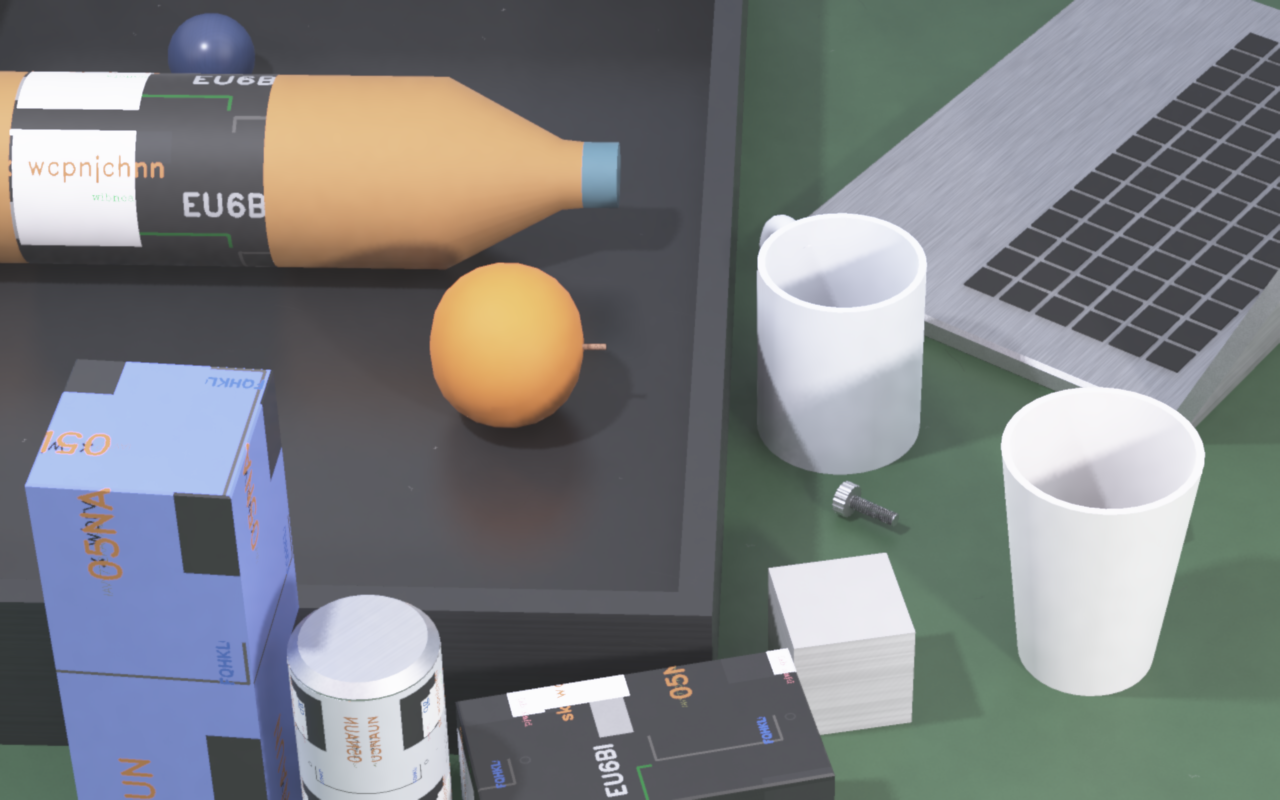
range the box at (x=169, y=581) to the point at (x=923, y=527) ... 0.38 metres.
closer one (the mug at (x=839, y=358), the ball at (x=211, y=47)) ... The mug.
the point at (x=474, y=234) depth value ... 1.51 metres.
